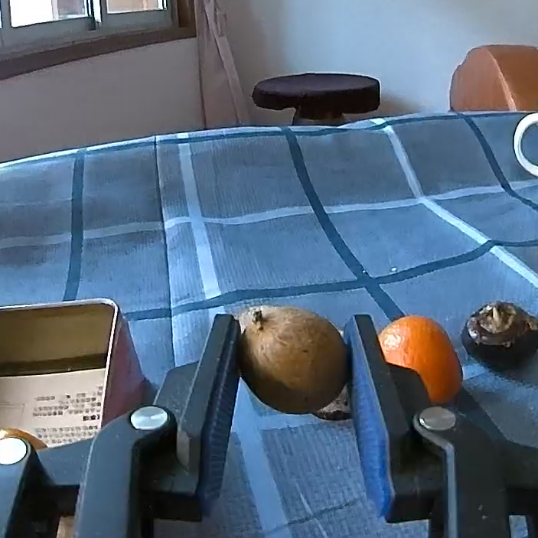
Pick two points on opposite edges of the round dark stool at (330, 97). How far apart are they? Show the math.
True size ≈ 59.4 cm
Opposite edges: (252, 99), (379, 97)
Size in pixels = √((379 - 252)² + (99 - 97)²) = 127 px
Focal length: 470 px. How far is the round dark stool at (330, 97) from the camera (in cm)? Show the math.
Distance from the camera = focal length · true size / size in pixels = 470 · 59.4 / 127 = 219.8 cm
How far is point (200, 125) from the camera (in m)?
2.530
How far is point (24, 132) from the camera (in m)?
1.323
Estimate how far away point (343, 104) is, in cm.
212.4
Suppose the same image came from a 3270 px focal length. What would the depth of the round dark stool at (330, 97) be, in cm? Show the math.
Distance from the camera = focal length · true size / size in pixels = 3270 · 59.4 / 127 = 1529.4 cm
